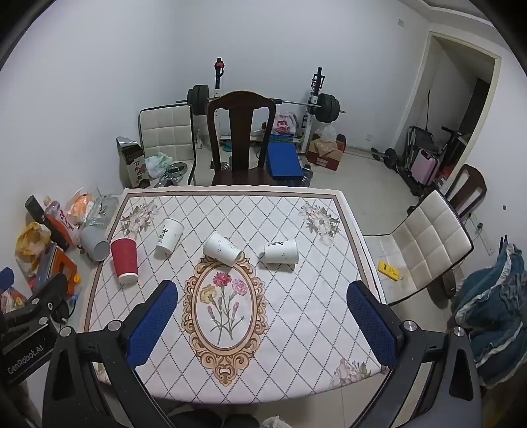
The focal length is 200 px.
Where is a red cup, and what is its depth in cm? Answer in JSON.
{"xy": [123, 247], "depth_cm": 46.5}
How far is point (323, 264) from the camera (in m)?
0.58
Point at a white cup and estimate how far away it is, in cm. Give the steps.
Location: (218, 247)
Opposite edges: (206, 241), (237, 257)
Apparent size = sqrt((237 - 206)^2 + (257 - 241)^2) = 35 px
True size ≈ 9.2 cm
Depth = focal length * true size / apparent size = 200 * 9.2 / 35 = 52.6 cm
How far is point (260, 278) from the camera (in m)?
0.54
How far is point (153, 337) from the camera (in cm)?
7.5
